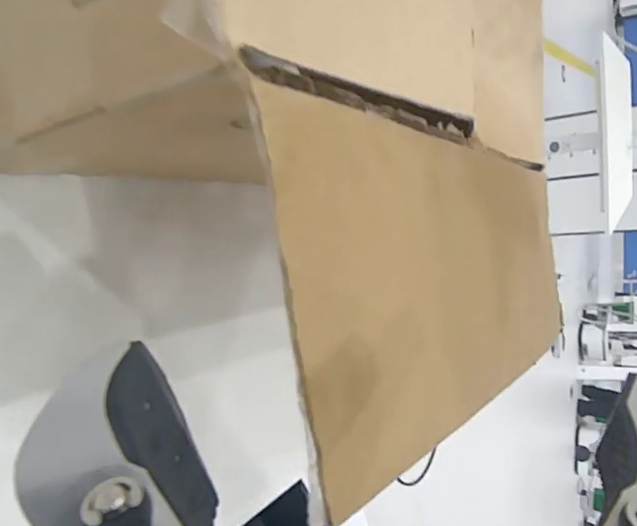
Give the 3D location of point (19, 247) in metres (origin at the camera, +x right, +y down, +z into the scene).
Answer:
(-0.135, -0.006, 0.238)

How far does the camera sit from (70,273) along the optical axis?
253 mm

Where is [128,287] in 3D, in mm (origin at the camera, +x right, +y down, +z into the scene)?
(-102, 14, 276)

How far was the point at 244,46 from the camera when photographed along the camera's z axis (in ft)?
0.412

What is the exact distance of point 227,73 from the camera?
0.418 feet

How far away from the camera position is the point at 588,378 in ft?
14.352

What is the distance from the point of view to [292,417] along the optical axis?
369mm

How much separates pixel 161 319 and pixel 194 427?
7.0cm

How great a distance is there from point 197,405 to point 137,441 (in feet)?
0.708

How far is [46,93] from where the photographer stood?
0.555 ft

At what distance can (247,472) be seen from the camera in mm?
327

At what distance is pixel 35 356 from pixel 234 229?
14.2cm

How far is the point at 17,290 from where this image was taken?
0.769ft

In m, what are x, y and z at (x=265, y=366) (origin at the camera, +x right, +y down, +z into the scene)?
(-0.038, 0.074, 0.348)

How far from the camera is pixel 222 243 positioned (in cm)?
32.7

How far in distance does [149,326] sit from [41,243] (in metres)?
0.067

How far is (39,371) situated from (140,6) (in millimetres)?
176
